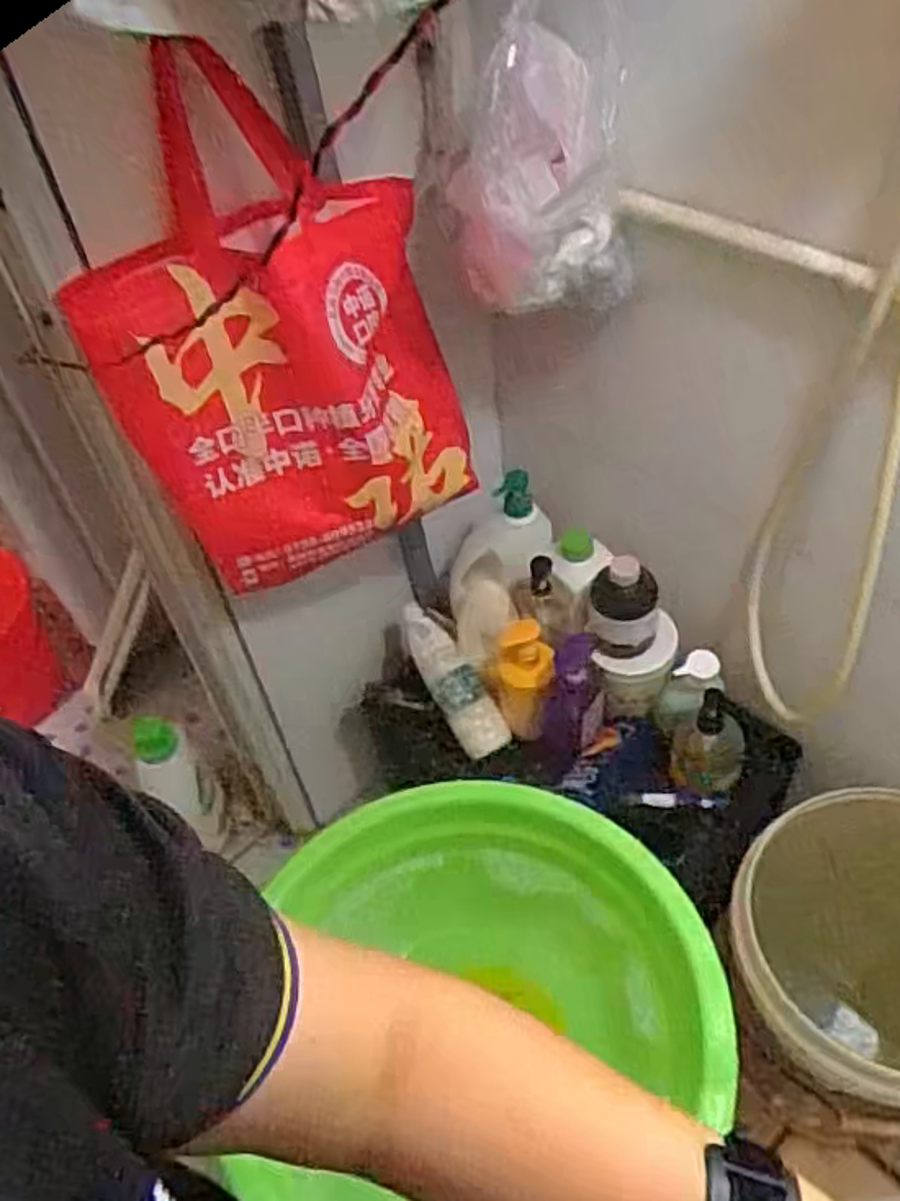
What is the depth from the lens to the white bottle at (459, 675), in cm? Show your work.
Edge pixels: (407, 604), (494, 753)
Real size parallel to the image plane ~ 23.0 cm
Apparent size = sqrt((494 - 407)**2 + (753 - 604)**2) = 173 px
Focal length ~ 920 px
Depth = focal length * real size / apparent size = 920 * 23.0 / 173 = 122.3 cm
